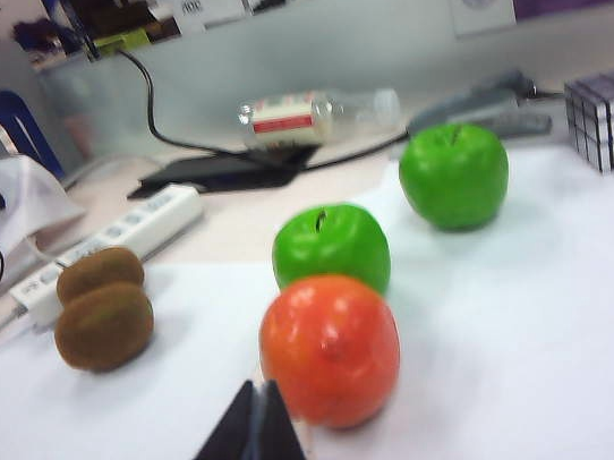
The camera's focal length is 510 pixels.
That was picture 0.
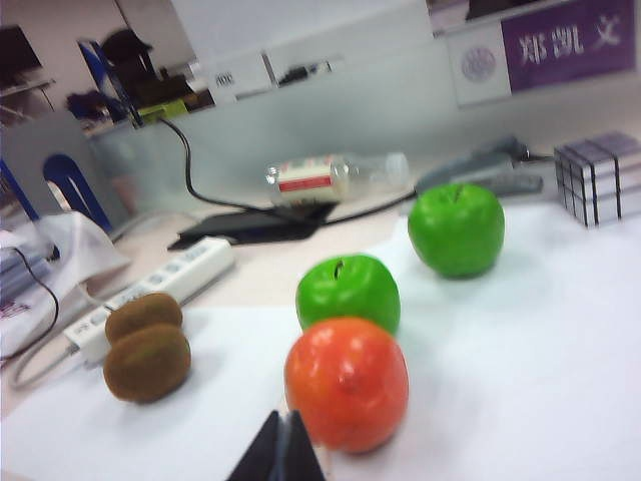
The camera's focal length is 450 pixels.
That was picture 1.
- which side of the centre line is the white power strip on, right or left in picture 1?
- Left.
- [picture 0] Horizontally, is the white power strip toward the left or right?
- Left.
